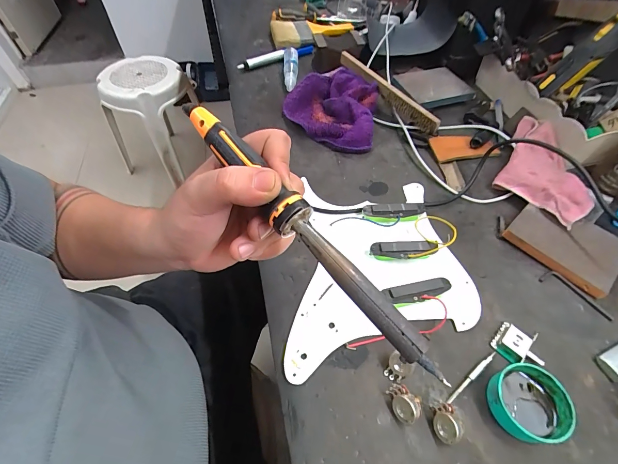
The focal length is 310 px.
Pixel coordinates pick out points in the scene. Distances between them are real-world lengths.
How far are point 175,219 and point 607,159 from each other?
2.014 feet

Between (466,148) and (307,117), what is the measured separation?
0.266 m

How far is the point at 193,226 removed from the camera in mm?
225

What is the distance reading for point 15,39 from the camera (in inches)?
67.97

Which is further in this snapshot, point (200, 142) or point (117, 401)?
point (200, 142)

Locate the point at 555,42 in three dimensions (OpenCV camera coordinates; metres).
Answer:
(0.435, -0.335, 0.548)

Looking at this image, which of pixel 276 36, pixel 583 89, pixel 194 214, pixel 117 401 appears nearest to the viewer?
pixel 194 214

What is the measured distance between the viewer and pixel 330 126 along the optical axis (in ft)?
1.634

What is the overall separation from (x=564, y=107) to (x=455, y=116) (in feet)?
0.532

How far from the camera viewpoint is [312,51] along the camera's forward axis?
666 mm

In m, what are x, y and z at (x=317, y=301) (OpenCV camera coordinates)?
(0.009, 0.077, 0.345)

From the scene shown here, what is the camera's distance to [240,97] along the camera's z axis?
2.024 ft

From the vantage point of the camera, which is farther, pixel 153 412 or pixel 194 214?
pixel 153 412

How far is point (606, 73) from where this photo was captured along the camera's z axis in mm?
473

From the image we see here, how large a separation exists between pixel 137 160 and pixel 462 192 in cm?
144.6

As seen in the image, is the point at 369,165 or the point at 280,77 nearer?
the point at 369,165

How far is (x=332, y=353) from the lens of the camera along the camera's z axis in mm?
316

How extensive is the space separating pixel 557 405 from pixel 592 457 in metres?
0.048

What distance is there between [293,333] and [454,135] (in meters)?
0.420

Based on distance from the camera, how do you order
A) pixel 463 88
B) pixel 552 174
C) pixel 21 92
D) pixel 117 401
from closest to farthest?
1. pixel 117 401
2. pixel 552 174
3. pixel 463 88
4. pixel 21 92

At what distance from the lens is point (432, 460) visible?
0.266m

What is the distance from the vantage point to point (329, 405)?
0.950 feet

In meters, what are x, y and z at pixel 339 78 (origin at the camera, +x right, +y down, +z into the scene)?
(0.056, -0.283, 0.571)
